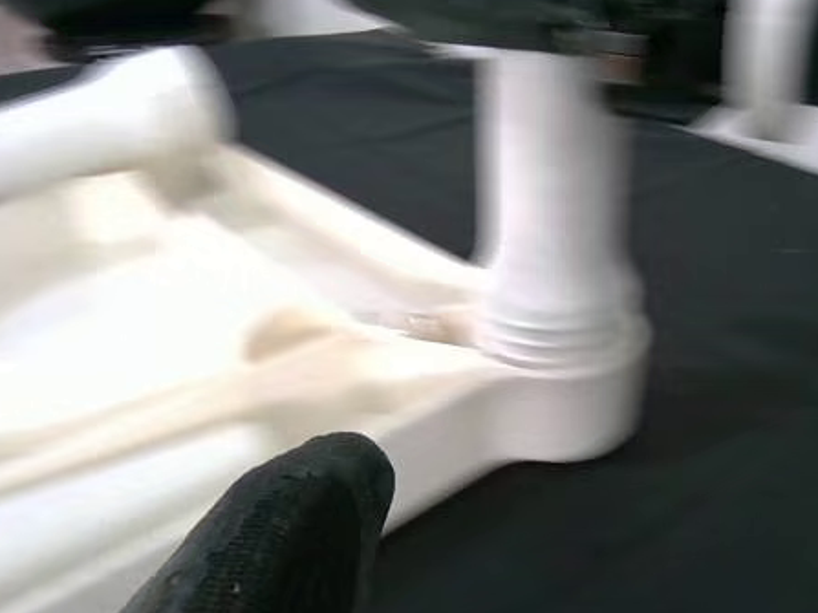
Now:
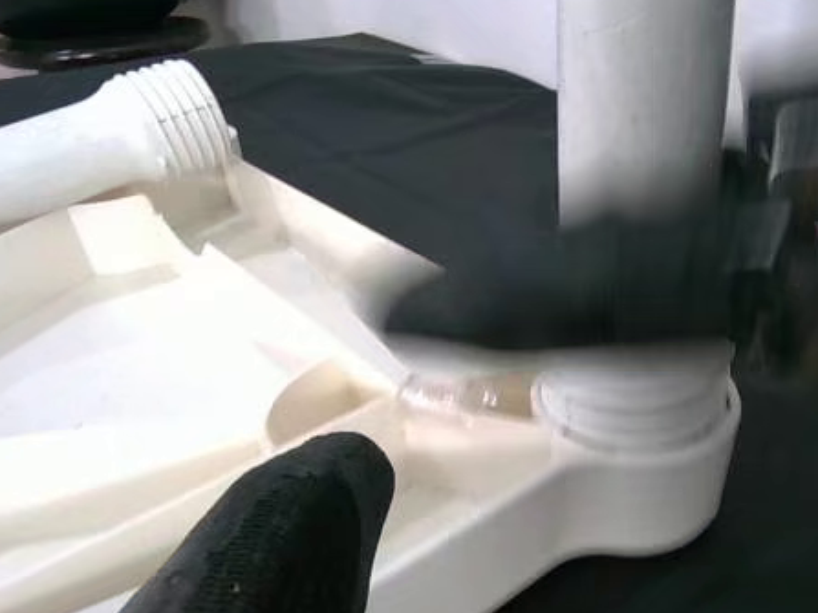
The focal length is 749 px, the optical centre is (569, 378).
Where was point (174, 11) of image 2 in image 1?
[200, 9]
